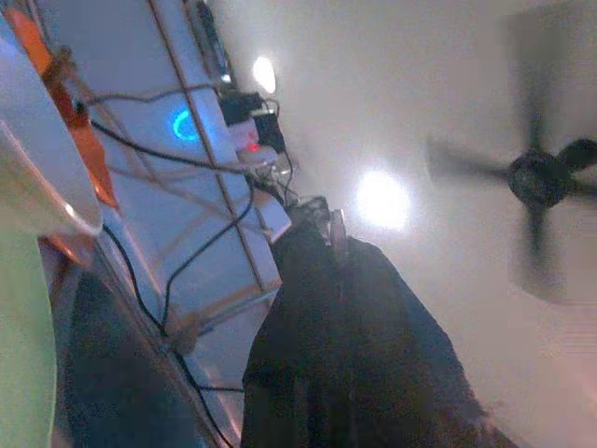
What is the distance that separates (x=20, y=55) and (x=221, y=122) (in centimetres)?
34.7

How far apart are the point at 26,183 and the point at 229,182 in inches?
18.35

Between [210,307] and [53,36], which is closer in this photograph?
[53,36]

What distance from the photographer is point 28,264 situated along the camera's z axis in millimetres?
225

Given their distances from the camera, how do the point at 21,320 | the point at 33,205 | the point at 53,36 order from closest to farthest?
the point at 33,205
the point at 21,320
the point at 53,36

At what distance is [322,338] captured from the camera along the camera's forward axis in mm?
64

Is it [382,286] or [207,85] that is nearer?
[382,286]

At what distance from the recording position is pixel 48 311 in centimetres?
22.3

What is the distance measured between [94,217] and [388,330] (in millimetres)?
188

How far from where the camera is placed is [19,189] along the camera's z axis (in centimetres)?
14.1

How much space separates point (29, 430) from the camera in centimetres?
16.9

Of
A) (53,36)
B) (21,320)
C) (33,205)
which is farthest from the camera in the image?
(53,36)

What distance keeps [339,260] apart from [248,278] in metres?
0.61

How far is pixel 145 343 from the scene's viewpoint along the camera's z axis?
1.769 feet

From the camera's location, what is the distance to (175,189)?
1.914 ft

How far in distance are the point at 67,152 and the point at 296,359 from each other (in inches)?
9.16

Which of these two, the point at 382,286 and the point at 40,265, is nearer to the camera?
the point at 382,286

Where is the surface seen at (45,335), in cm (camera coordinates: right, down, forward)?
(-14.2, 6.2, 21.0)

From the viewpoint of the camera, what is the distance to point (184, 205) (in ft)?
1.96

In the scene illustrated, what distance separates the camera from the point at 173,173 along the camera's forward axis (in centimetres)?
57.1

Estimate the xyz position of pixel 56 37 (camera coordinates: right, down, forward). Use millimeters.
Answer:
(-289, -224, 446)

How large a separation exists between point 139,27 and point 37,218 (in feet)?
1.39

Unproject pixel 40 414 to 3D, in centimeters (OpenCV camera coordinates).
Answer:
(-12.4, 9.1, 18.0)
